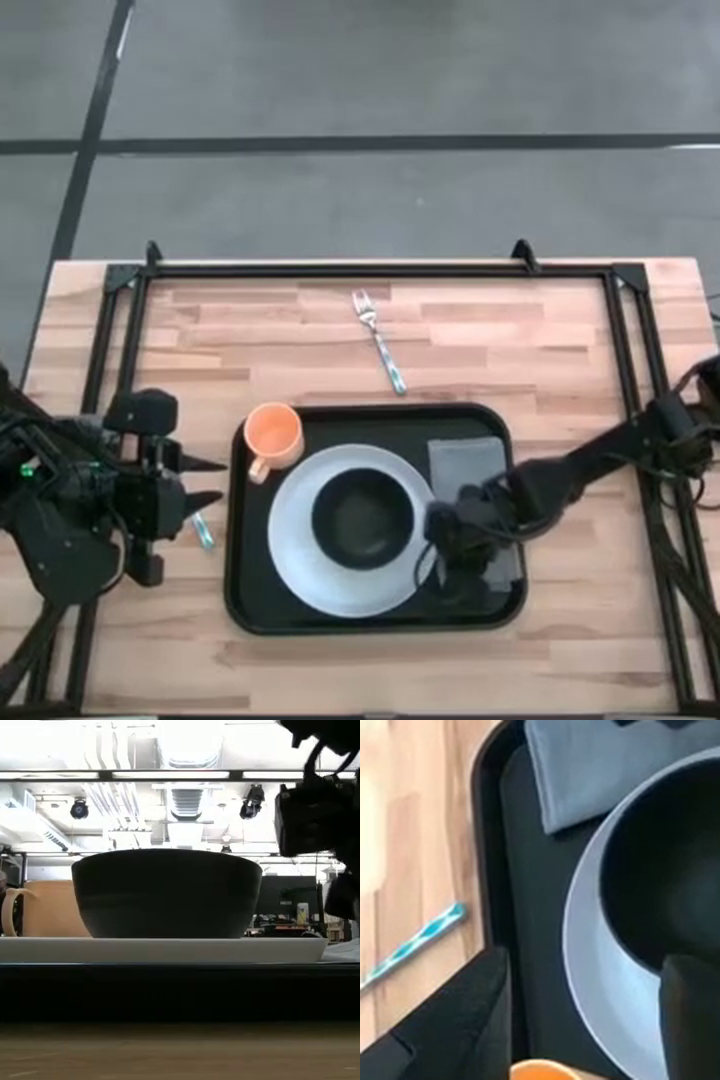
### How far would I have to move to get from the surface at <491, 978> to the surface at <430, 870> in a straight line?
Approx. 0.54 m

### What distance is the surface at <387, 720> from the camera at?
Approx. 0.73 m

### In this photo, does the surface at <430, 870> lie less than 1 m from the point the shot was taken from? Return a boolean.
True

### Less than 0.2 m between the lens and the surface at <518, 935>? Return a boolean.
False

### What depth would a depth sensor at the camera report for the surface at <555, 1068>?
Approx. 0.40 m

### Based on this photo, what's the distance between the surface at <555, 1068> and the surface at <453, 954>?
Approx. 0.20 m

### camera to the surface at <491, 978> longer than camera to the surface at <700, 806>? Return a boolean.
False

